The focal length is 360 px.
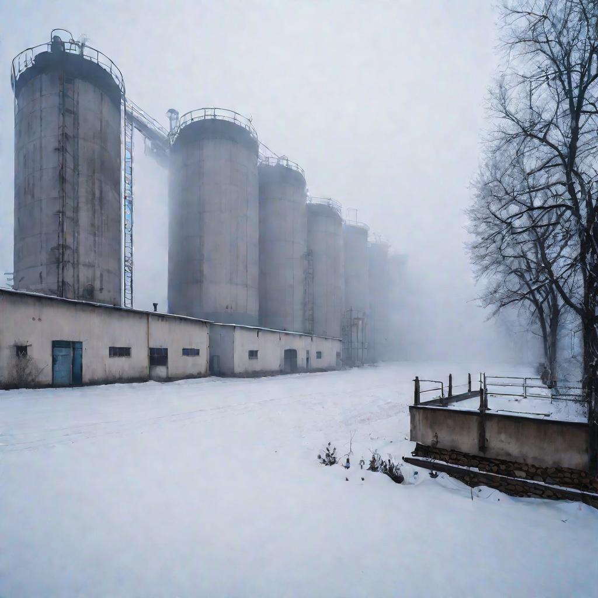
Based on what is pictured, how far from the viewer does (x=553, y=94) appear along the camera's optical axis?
1273 cm

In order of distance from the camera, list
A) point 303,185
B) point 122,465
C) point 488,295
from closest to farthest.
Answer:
point 122,465
point 488,295
point 303,185

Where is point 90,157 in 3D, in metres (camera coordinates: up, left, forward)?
(8.23, 12.14, 21.20)

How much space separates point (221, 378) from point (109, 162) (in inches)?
588

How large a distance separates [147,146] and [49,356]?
1002 inches

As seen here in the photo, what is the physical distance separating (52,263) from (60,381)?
27.3ft

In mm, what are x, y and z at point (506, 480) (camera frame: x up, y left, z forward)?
(-3928, -4483, 7875)

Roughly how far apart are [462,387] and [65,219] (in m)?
24.0

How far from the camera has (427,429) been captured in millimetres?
9312

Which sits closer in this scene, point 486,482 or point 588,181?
point 486,482

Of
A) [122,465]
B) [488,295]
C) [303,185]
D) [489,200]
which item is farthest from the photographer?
[303,185]

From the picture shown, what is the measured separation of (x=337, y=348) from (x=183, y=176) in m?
22.2

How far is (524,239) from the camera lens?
16.6 metres

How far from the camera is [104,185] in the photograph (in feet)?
71.9

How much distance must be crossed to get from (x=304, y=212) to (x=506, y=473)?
105ft

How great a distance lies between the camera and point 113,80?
76.8 ft

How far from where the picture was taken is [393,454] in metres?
8.64

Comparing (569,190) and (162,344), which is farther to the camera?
(162,344)

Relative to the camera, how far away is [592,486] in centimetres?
751

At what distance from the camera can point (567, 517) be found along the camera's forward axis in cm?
669

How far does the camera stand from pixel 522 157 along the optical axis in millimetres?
14062

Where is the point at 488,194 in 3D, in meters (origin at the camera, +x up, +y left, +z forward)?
(4.52, -8.22, 15.81)

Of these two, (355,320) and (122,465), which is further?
(355,320)
